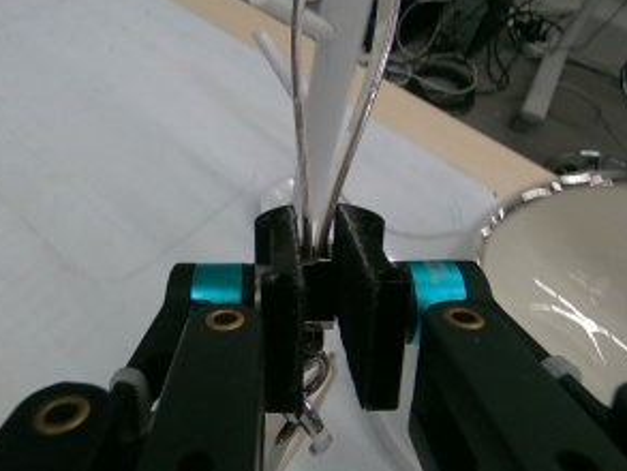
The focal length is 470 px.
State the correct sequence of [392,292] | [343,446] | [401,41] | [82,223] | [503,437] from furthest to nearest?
[401,41] → [82,223] → [343,446] → [392,292] → [503,437]

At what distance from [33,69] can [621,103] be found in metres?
1.763

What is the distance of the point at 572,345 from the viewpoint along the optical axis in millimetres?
236

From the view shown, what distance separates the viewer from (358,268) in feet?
0.292

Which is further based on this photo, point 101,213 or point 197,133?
point 197,133

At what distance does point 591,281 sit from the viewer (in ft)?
0.774

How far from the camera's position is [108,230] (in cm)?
27.4

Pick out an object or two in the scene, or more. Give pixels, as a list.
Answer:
- small clasp [311, 422]

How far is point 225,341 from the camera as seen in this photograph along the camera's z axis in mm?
66

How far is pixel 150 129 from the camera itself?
328mm

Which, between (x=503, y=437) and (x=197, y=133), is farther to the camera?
(x=197, y=133)

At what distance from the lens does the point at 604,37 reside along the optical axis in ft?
5.420

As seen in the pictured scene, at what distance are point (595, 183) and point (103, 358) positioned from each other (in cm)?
24.1

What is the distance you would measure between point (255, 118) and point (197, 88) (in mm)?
56

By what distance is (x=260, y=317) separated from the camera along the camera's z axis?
0.072 metres

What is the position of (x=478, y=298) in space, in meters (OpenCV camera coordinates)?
(0.029, 0.011, 0.085)

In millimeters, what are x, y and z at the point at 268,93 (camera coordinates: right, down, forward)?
(-37, -115, 374)

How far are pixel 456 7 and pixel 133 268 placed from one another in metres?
1.555
